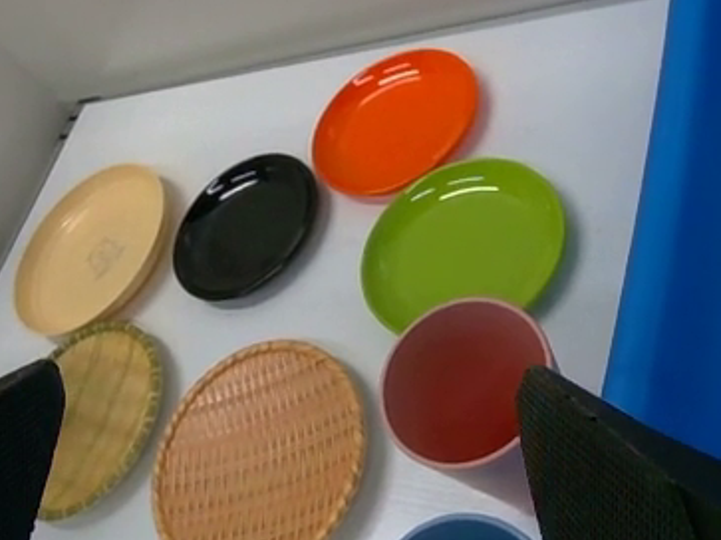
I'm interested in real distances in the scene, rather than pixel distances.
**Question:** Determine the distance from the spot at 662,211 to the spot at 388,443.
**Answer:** 24.9 centimetres

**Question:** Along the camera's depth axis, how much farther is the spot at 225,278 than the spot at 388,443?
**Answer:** 14.6 centimetres

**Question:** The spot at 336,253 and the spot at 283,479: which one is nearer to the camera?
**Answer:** the spot at 283,479

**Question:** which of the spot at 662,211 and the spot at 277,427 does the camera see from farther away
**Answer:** the spot at 277,427

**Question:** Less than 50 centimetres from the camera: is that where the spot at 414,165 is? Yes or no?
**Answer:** no

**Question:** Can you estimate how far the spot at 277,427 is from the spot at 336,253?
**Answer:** 15.0 centimetres

